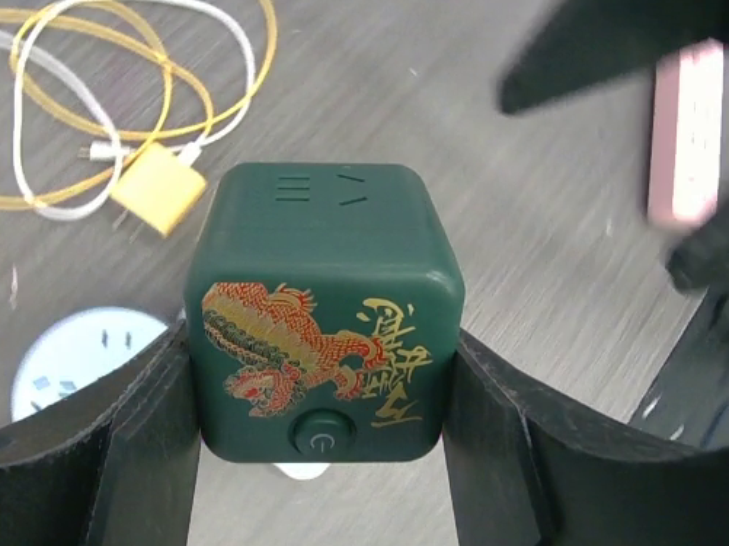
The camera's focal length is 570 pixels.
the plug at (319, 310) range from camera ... 11.2 cm
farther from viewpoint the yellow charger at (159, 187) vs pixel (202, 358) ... the yellow charger at (159, 187)
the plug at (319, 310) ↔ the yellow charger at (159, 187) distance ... 25.7 cm
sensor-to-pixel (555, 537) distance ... 7.1 cm
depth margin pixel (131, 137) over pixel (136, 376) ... 25.7 cm
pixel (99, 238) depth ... 34.6 cm
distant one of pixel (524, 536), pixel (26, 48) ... pixel (26, 48)
